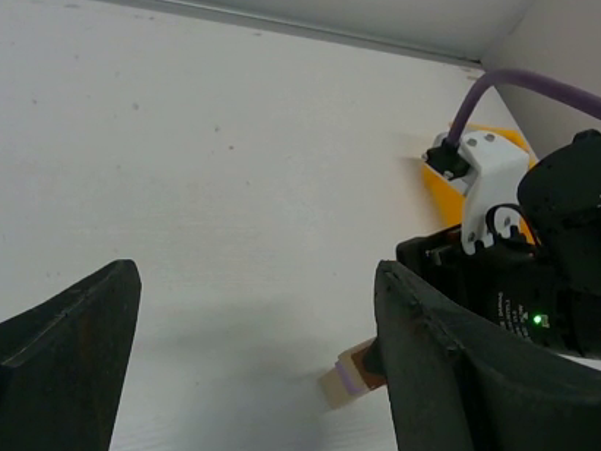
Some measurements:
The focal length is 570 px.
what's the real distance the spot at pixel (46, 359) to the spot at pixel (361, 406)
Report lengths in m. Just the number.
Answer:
0.427
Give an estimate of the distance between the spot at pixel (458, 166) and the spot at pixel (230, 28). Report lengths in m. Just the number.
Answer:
0.433
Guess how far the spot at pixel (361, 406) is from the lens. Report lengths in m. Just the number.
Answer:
0.487
